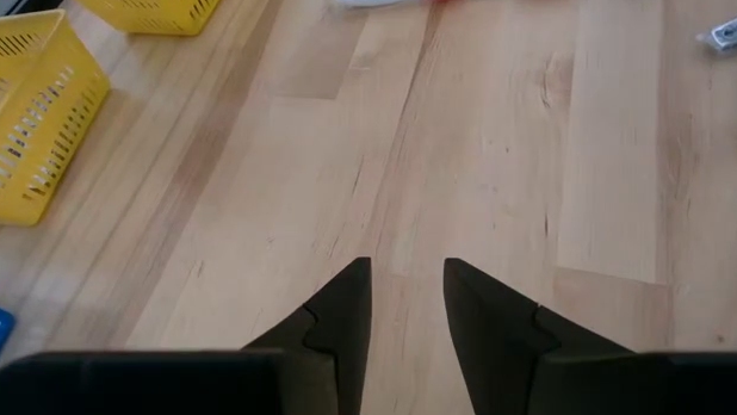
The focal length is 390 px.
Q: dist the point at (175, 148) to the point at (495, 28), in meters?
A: 0.227 m
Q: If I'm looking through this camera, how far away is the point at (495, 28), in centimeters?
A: 24.7 cm
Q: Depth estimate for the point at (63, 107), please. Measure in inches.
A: 10.6 in
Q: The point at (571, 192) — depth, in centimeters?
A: 18.8 cm
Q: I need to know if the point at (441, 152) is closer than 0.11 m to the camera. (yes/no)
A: no
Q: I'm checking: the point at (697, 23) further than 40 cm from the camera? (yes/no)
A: no
